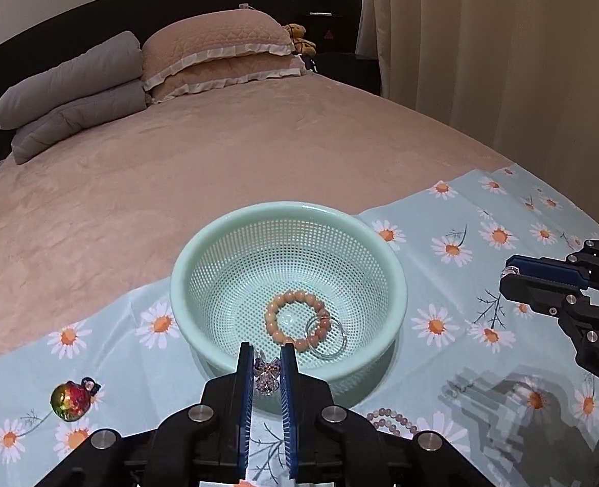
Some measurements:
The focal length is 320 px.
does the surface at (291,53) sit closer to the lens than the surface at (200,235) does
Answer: nope
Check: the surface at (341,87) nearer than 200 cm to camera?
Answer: yep
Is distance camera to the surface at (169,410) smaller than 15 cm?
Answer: nope
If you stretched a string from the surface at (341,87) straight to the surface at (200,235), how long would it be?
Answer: 103.0 cm
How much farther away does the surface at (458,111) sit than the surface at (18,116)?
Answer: 48.7 cm
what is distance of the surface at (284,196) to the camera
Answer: 49.5 cm
